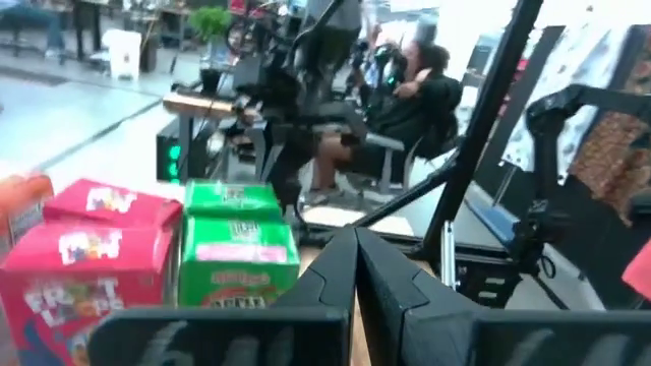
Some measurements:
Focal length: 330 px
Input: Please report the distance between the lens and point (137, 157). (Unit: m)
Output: The camera is 2.663 m from point (137, 157).
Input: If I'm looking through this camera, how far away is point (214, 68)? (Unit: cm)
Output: Estimated at 181.0 cm.
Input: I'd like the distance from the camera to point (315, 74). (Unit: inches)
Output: 14.8 in, roughly.
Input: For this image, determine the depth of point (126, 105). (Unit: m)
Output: About 3.698 m.
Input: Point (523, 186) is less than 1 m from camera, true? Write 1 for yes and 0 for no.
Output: 0
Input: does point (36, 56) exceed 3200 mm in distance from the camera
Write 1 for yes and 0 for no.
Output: 1
